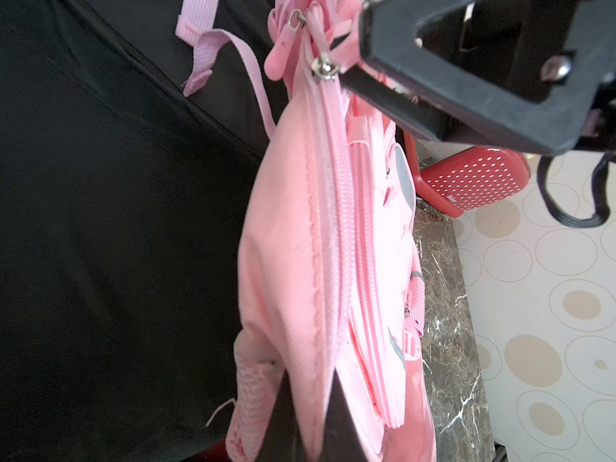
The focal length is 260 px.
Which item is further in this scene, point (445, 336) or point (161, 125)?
point (445, 336)

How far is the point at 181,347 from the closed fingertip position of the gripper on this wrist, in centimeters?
9.0

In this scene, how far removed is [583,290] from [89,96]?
2.870 feet

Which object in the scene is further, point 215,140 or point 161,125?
point 215,140

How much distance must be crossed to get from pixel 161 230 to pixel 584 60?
19.0 cm

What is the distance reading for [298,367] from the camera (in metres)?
0.066

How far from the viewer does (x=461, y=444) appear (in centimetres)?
47.7

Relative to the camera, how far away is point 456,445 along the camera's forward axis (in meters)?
0.462

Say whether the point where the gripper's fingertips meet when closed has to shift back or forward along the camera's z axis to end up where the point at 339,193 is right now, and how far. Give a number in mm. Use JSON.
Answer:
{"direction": "back", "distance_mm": 18}

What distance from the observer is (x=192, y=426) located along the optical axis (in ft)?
0.454

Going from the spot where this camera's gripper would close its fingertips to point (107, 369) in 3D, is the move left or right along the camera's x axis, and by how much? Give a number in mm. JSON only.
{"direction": "left", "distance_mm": 94}

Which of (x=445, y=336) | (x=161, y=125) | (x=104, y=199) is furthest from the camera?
(x=445, y=336)

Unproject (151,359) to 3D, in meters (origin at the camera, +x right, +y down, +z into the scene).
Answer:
(-0.081, 0.063, 0.135)

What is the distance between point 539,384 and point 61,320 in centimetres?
85.5

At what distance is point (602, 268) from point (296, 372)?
0.812 m

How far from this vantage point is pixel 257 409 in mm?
85

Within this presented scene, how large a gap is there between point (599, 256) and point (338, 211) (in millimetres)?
800

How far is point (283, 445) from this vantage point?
59 millimetres

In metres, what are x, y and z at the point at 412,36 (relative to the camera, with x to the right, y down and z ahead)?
(0.027, -0.047, 0.066)

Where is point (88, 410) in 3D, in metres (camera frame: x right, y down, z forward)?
(-0.095, 0.072, 0.112)

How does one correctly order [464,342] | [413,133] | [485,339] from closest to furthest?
1. [413,133]
2. [464,342]
3. [485,339]

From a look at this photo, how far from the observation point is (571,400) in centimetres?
55.4

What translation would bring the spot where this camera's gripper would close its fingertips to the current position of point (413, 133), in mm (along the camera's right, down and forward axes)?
(48, -92, 24)

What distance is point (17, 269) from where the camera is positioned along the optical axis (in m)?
0.110

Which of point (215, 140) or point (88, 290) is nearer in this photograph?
point (88, 290)

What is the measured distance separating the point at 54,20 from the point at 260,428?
215 mm

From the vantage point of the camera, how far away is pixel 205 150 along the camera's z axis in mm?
193
